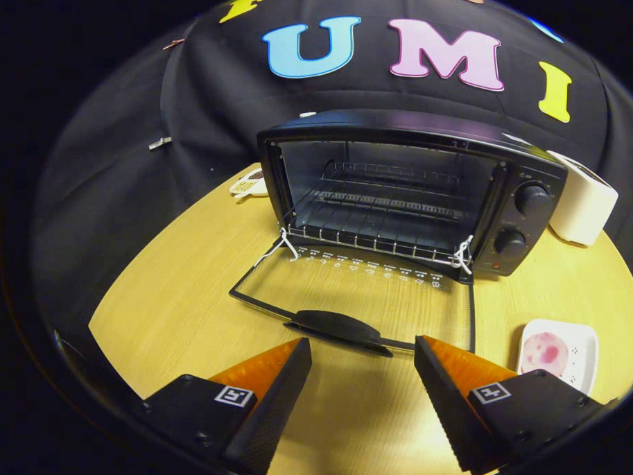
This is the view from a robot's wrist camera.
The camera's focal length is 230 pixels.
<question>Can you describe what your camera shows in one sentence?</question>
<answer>A black toaster oven with its door open sits on a light wooden table, with my two gripper fingers in front, a white dish holding something pink to the right, and colorful letters on a dark cloth behind.</answer>
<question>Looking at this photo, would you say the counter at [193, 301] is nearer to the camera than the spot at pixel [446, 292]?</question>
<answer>No</answer>
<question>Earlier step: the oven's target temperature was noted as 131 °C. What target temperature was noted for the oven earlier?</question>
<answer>The target temperature noted earlier was 131 °C.</answer>
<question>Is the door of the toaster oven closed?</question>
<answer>No, the oven door is open.</answer>
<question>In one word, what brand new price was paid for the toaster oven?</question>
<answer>Unknown</answer>
